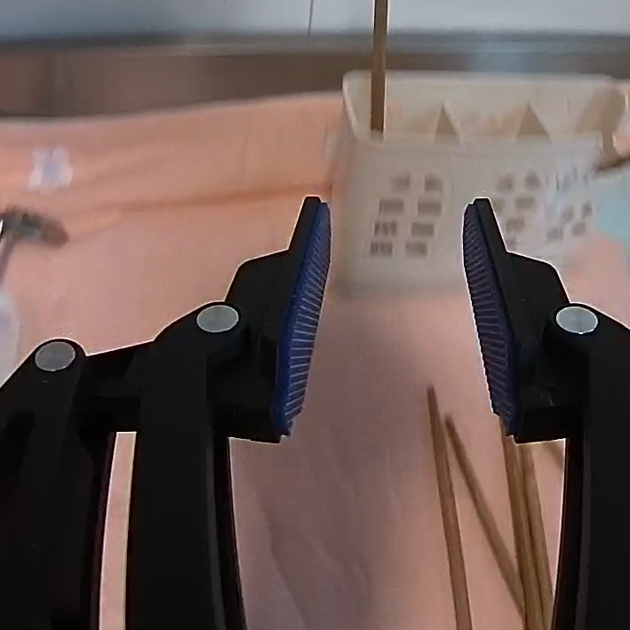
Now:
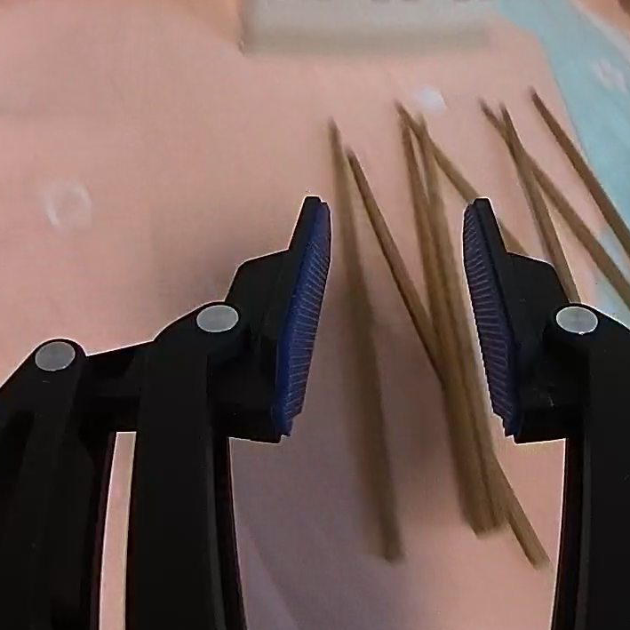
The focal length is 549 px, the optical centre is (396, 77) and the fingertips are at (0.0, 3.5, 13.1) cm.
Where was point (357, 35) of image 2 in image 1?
[451, 281]
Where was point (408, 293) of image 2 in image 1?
[499, 552]
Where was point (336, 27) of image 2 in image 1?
[431, 277]
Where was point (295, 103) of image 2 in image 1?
[390, 354]
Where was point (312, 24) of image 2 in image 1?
[408, 277]
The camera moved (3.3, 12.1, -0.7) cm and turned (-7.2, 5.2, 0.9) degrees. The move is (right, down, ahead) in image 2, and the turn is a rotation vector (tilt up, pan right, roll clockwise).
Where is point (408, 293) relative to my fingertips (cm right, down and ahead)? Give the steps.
Match in image 1: (499, 552)
Lens distortion: too large to triangulate
Estimated depth ≈ 24.3 cm
Right of the camera ≈ 0.5 cm
Down from the camera ≈ 10.2 cm
From the fingertips = (right, down, depth) − fingertips = (0.5, 10.2, 24.3) − (0.0, 3.5, 13.1) = (0.5, 6.7, 11.2) cm
Between the fingers? no
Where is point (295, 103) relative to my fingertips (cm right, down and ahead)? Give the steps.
Match in image 1: (390, 354)
Lens distortion: too large to triangulate
Estimated depth ≈ 33.4 cm
Right of the camera = (x − centre x) × depth ÷ focal length = (295 − 396) × 33.4 ÷ 549 = -6.1 cm
Down from the camera = (y − centre y) × depth ÷ focal length = (103 − 77) × 33.4 ÷ 549 = 1.6 cm
From the fingertips = (right, down, depth) − fingertips = (-6.1, 1.6, 33.4) − (0.0, 3.5, 13.1) = (-6.1, -1.9, 20.3) cm
Between the fingers? no
